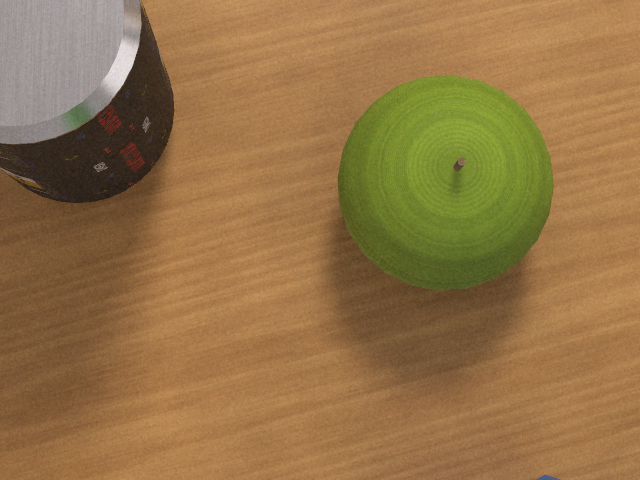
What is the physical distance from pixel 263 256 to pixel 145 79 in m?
0.106

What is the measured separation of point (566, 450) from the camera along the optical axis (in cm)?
47.2

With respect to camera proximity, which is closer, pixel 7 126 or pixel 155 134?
pixel 7 126

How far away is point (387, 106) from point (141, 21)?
0.097 metres

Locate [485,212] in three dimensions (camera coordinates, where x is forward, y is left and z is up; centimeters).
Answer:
(41.8, -5.0, 0.8)

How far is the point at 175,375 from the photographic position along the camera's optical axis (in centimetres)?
47.1

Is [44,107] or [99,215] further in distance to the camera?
[99,215]

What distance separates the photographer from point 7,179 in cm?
47.7

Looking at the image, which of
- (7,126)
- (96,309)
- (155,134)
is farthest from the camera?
(96,309)

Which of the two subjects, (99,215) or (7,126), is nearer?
(7,126)

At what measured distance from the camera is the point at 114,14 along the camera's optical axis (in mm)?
360

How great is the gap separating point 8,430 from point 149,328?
5.9 cm

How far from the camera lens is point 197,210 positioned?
18.81 inches

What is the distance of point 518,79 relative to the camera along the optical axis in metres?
0.486

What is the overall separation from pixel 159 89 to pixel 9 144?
0.074 meters

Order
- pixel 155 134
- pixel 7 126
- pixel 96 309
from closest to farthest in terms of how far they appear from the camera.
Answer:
1. pixel 7 126
2. pixel 155 134
3. pixel 96 309

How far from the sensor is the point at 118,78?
1.184ft

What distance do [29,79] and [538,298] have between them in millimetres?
204

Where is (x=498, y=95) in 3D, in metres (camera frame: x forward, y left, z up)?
(0.433, -0.056, 0.046)

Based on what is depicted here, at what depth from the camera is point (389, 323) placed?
47.5 cm

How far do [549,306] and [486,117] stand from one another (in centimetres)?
8.7

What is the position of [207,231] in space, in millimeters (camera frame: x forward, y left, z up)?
(477, 39, 3)

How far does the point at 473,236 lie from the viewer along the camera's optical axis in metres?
0.420
